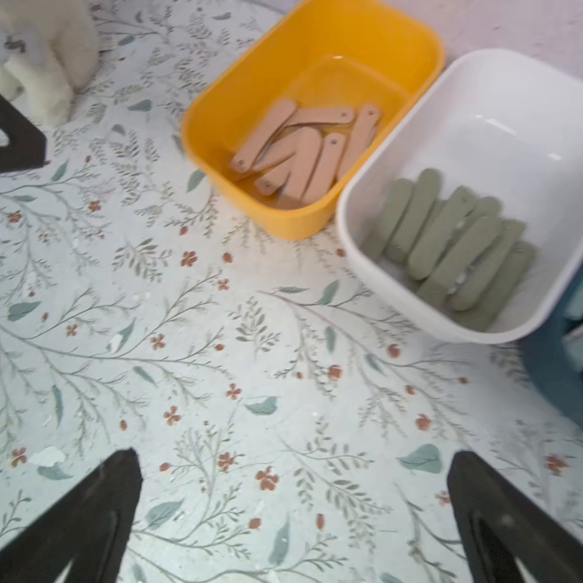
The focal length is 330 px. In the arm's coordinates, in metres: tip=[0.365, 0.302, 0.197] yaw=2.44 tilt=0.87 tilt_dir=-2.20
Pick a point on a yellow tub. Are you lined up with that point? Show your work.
Yellow tub: at (345, 51)
Going straight down, the gripper lands at: (316, 447)
Error right in the picture ~ 0.044 m
Error up in the picture ~ 0.393 m
Picture right, in the arm's axes = (cos(yaw), sin(yaw)) = (cos(2.44), sin(2.44)) = (-0.764, 0.645)
Picture up, in the arm's axes = (-sin(yaw), cos(yaw)) = (-0.645, -0.764)
Move = error right * picture right + error up * picture up = 0.044 * (-0.764, 0.645) + 0.393 * (-0.645, -0.764) = (-0.287, -0.272) m
Goal = tip + move = (0.365, 0.302) + (-0.287, -0.272) = (0.078, 0.030) m
Length of the move = sqrt((-0.287)**2 + (-0.272)**2) = 0.395 m
Lined up (within 0.02 m)? 0.395 >= 0.02, so no
